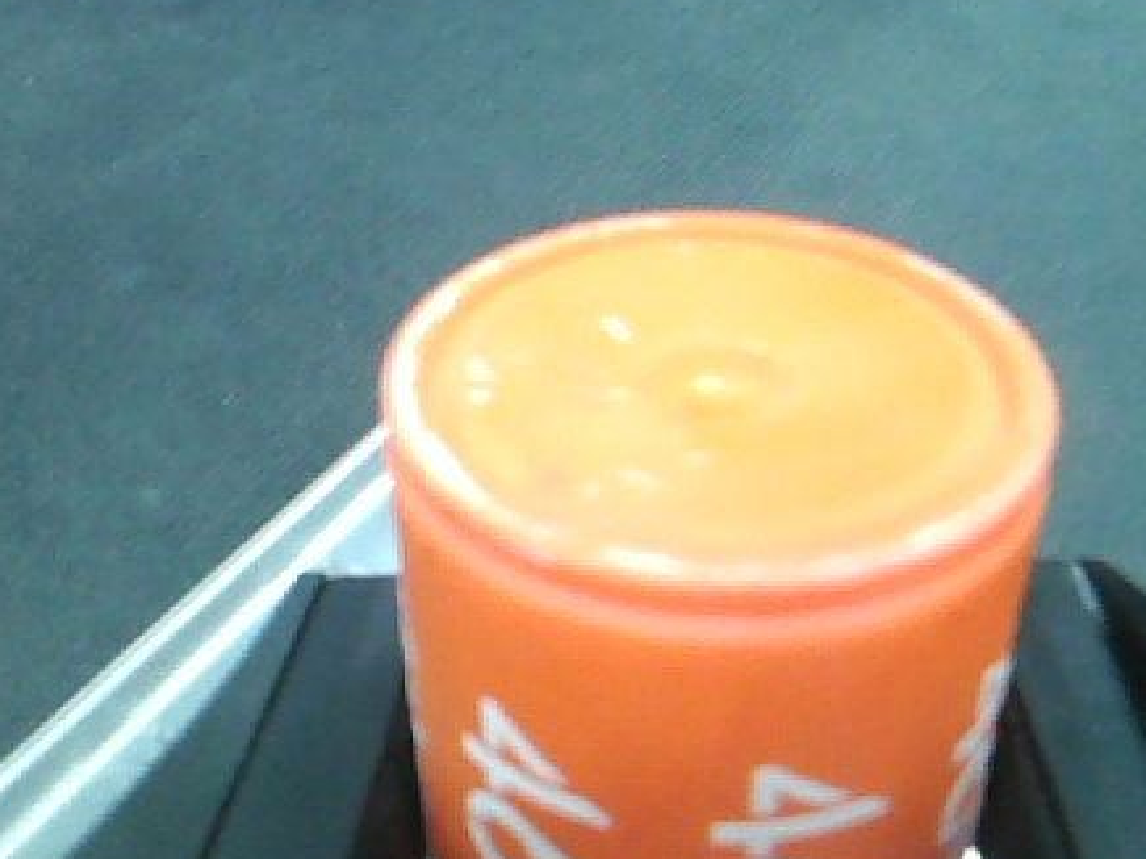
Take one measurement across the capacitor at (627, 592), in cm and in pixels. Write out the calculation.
Actual size ≈ 3.7 cm
Edges: (400, 592), (1026, 592)
Size in the image = 1026 − 400 = 626 px
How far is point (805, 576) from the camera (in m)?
0.068
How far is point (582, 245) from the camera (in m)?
0.097
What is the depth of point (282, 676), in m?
0.091
